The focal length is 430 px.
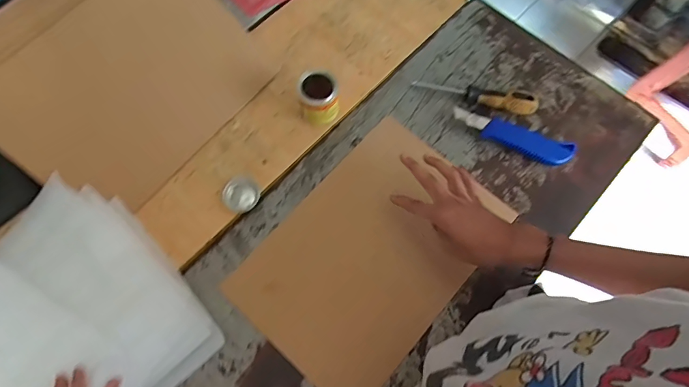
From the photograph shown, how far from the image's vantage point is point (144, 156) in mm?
591

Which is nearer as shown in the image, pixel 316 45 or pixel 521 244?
pixel 521 244

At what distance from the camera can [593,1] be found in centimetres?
201.7

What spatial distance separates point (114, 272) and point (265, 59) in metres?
0.36

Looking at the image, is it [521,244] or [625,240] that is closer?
[521,244]

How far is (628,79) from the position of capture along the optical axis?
66.81 inches

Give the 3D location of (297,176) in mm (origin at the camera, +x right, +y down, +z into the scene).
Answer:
(-67, -25, 607)

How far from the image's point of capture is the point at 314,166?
613mm

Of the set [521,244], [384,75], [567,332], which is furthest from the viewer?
[384,75]

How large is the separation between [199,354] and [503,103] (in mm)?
528

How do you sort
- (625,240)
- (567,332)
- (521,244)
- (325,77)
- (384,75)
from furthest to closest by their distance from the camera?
(625,240)
(384,75)
(325,77)
(521,244)
(567,332)

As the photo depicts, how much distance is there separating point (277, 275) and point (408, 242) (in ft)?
0.61

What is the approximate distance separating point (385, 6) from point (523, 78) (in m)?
0.25

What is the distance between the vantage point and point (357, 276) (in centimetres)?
59.3

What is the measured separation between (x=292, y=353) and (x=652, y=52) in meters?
1.84

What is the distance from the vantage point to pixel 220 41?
610mm

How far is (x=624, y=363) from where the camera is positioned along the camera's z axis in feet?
0.82

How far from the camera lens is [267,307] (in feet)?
1.92

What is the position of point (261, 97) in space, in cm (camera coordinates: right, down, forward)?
(-12.3, -14.2, 63.5)

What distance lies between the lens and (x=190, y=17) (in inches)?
23.20

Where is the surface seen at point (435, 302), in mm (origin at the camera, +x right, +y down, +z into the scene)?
(119, 144, 560)

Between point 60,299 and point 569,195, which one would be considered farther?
point 569,195

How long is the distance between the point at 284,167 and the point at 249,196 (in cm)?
6.3
